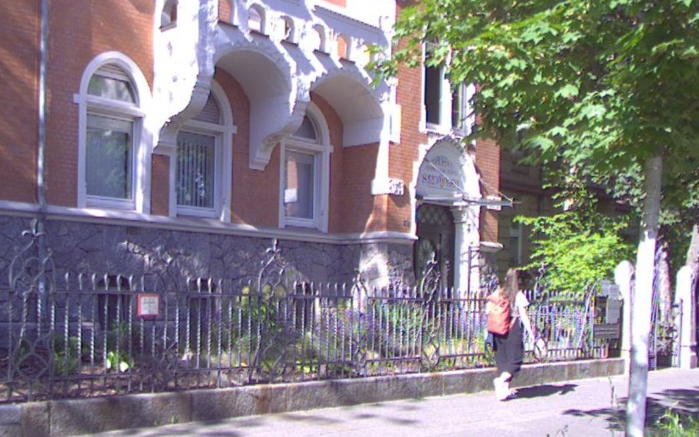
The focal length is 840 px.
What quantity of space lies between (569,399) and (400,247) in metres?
7.53

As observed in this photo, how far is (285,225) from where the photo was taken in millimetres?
17610

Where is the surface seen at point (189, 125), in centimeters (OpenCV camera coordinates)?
(-308, -174, 1613)

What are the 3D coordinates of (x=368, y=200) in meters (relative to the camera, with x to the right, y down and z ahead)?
(0.38, -0.37, 18.77)

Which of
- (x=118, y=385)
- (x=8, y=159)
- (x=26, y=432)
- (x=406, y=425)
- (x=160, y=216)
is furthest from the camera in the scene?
(x=160, y=216)

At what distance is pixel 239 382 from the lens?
8632 mm

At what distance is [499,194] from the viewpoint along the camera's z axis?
2168cm

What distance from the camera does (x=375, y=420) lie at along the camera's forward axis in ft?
28.7

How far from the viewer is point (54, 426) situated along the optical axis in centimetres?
681

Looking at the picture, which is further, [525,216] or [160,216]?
[525,216]

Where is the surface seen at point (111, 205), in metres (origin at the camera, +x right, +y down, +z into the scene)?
(-4.19, -0.26, 14.51)

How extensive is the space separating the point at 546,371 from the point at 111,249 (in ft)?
24.2

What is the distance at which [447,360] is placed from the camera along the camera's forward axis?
12325mm

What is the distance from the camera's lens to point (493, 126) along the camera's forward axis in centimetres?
725

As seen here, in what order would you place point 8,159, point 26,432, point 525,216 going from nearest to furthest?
point 26,432 → point 8,159 → point 525,216

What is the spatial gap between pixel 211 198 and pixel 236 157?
94 cm

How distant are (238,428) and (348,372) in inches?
116

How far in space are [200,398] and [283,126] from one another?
30.5 feet

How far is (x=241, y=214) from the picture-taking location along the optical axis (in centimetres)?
1678

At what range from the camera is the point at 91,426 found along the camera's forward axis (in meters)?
7.10

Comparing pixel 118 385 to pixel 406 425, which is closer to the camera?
pixel 118 385

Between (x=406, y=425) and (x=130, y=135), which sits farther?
(x=130, y=135)

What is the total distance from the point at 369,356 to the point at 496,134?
18.8ft
